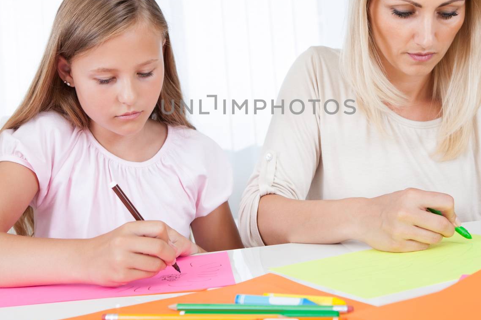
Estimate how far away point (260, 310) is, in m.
0.558
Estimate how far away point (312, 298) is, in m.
0.580
